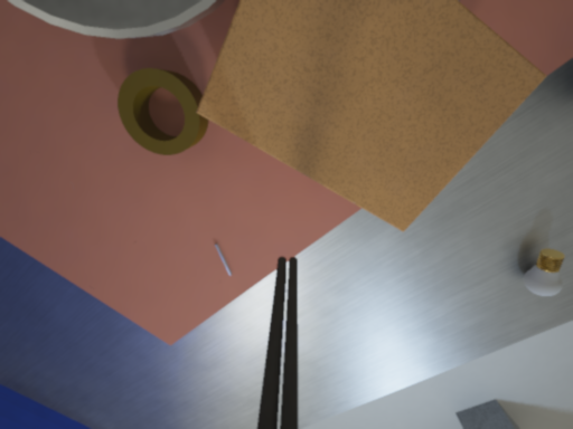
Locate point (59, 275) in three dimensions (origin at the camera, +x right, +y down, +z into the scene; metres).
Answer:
(-0.216, 0.058, 0.245)

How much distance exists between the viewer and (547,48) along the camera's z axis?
15.3 cm

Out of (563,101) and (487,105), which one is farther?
(563,101)

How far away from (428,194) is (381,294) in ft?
0.513

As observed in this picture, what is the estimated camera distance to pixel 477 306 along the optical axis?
0.244 m

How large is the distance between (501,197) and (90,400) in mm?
516

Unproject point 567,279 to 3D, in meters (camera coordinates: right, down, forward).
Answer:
(0.249, 0.058, 0.227)

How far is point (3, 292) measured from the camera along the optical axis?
257 mm

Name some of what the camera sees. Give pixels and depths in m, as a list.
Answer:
- box (367, 93): 0.095 m
- bulb (545, 274): 0.204 m

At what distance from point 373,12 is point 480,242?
0.676 feet

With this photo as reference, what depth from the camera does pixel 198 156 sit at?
0.189 m

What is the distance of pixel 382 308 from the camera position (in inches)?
9.81

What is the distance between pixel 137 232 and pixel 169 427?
0.319m

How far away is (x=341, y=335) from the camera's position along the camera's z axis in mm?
268

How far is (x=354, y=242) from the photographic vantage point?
0.218m

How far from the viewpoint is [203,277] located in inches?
9.42

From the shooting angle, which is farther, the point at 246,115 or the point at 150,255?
the point at 150,255

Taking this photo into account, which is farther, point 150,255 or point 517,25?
point 150,255
